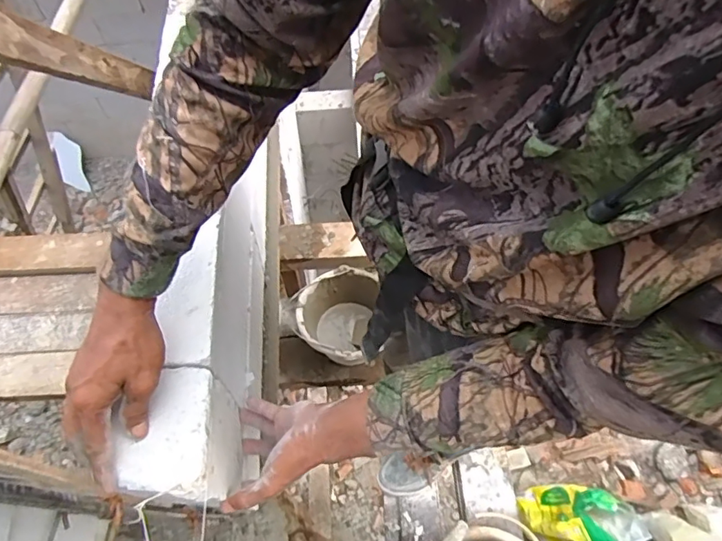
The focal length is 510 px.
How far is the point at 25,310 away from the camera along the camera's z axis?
1419mm

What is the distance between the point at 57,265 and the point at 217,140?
1369mm

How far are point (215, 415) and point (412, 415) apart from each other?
18.5 centimetres

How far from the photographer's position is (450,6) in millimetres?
260

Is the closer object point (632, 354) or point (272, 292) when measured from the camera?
point (632, 354)

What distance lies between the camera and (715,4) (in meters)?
0.168

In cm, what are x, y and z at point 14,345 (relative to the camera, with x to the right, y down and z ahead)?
(-96.5, 21.0, 135.6)

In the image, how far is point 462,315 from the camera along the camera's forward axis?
0.489 m

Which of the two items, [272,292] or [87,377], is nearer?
[87,377]

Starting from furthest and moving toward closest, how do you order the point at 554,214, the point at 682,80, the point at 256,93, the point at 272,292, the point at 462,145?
the point at 272,292, the point at 256,93, the point at 462,145, the point at 554,214, the point at 682,80

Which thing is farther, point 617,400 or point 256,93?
point 256,93

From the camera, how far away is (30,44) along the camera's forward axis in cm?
51.7

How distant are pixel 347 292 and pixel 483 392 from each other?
0.947 metres

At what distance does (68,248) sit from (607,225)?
1.599 m

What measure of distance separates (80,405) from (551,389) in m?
0.358

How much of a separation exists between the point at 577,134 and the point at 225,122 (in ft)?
0.806

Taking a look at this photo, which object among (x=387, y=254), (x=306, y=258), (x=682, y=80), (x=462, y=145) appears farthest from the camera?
(x=306, y=258)

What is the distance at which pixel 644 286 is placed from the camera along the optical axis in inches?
9.61

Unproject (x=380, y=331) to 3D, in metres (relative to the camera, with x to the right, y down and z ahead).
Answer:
(0.020, 0.069, 0.583)

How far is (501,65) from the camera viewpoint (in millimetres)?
244

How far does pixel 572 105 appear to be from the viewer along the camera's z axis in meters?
0.230

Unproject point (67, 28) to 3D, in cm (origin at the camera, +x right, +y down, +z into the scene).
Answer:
(-131.8, -108.9, 220.3)

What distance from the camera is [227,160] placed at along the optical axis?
39.3 cm
